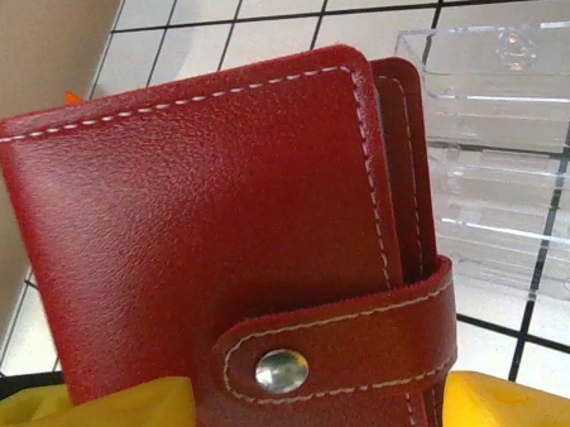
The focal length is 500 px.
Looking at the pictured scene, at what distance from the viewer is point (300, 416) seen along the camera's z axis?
0.320 feet

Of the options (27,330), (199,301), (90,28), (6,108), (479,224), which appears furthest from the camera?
(90,28)

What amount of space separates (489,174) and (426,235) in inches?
8.28

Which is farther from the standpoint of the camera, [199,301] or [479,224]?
[479,224]

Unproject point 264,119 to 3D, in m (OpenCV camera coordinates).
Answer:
(-0.003, -0.015, 0.081)

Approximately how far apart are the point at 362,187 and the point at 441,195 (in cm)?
23.3

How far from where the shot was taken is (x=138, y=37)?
0.550 metres

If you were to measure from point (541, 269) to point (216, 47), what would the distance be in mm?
340

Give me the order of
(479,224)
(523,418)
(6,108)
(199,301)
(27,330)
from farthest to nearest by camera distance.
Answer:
(6,108), (27,330), (479,224), (199,301), (523,418)

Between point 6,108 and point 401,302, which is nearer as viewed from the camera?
point 401,302

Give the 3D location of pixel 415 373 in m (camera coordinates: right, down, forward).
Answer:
(0.024, 0.029, 0.089)

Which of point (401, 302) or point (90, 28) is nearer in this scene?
point (401, 302)

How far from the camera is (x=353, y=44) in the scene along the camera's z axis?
372 mm

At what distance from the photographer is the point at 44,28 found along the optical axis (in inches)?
23.90

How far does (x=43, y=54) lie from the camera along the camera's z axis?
24.02 inches

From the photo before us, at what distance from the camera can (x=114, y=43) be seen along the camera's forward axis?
0.575 metres

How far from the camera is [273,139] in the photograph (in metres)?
0.082

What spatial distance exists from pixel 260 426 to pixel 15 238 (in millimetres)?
601

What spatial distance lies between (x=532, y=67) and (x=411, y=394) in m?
0.258

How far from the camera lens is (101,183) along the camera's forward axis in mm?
86

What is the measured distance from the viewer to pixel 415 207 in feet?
0.321

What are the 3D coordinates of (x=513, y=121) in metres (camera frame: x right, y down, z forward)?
(0.134, -0.054, 0.286)
